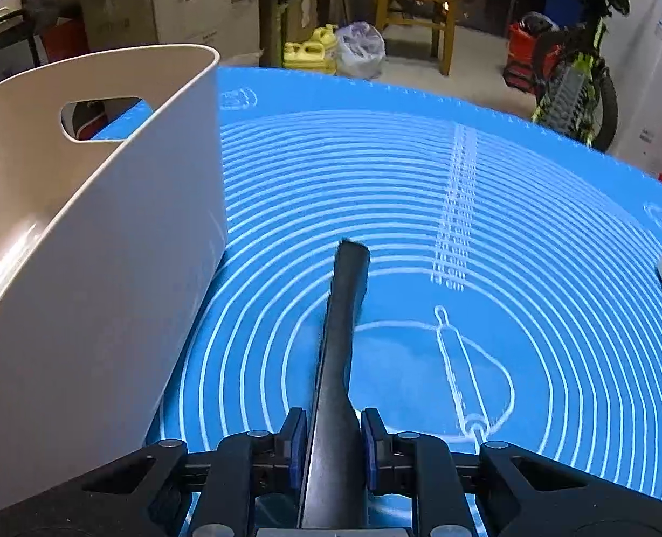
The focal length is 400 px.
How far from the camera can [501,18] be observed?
2.415 metres

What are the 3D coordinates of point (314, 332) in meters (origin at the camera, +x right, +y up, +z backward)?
(-0.008, -0.033, -0.205)

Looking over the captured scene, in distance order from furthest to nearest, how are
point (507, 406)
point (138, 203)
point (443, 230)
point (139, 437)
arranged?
point (443, 230), point (507, 406), point (139, 437), point (138, 203)

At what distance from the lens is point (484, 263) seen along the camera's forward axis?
244 mm

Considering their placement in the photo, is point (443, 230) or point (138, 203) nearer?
point (138, 203)

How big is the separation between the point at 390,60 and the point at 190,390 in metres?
2.037

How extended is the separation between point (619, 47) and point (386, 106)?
1.432 meters

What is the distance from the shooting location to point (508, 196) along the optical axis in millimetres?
296

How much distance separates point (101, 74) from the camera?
193 millimetres

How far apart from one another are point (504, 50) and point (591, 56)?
2.021 metres

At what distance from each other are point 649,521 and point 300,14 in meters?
1.613

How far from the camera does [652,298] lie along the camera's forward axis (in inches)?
9.17

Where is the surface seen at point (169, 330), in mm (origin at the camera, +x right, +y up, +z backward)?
(-71, -26, -165)

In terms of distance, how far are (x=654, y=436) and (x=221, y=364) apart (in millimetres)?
250

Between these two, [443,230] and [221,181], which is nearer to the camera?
[221,181]

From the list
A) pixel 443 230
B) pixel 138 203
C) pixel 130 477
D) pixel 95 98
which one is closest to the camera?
pixel 130 477

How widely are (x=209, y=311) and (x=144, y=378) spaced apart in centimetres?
7.0

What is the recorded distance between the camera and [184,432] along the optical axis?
165 mm

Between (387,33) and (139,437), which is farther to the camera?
(387,33)

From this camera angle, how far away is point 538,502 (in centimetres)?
5.6

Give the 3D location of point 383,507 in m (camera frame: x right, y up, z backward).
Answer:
(0.022, -0.097, -0.143)

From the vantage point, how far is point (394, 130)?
1.167ft

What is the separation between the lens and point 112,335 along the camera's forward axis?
11.7cm
